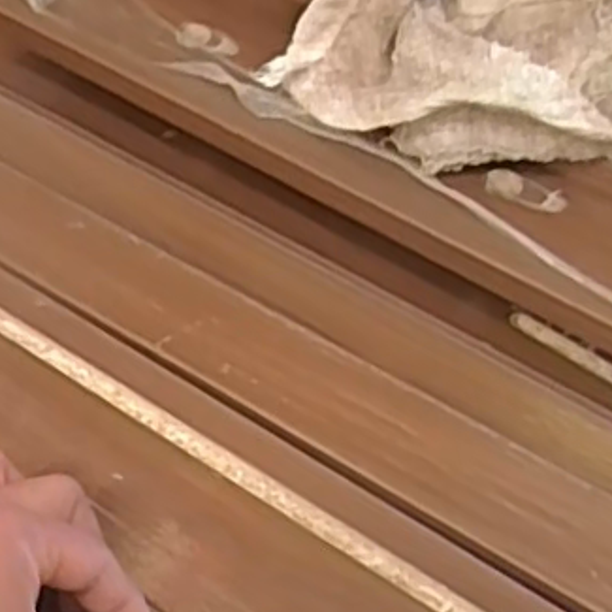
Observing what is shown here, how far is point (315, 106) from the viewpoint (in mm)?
565

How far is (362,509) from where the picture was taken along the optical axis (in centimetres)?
42.9

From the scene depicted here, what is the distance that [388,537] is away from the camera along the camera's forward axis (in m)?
0.422

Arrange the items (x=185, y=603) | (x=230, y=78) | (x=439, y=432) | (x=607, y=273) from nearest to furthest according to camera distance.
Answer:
(x=185, y=603) → (x=439, y=432) → (x=607, y=273) → (x=230, y=78)

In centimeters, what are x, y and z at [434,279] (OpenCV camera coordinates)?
(6.8, -1.4, 57.0)

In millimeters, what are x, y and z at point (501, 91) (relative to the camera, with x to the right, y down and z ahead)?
(89, -98, 499)

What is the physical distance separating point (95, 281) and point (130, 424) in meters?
0.081

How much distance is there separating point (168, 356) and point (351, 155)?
15.8 centimetres

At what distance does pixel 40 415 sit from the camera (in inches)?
17.58

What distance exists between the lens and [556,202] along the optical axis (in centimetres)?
53.6

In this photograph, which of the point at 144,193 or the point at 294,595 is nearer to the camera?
the point at 294,595

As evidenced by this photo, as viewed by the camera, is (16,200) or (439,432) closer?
(439,432)

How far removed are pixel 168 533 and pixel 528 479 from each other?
149mm

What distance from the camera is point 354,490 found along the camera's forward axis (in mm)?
434

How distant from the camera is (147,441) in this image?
0.446 meters

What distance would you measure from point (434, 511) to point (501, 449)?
4.1cm

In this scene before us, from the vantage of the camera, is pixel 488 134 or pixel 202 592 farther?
pixel 488 134

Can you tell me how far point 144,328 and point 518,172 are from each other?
0.207 metres

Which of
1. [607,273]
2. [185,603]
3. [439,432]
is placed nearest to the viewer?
[185,603]

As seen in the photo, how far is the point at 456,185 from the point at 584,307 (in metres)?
0.092

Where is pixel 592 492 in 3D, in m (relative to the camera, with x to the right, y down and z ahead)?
(0.116, 0.076, 0.433)

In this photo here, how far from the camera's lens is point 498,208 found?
54.1cm

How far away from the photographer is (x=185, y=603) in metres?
0.396
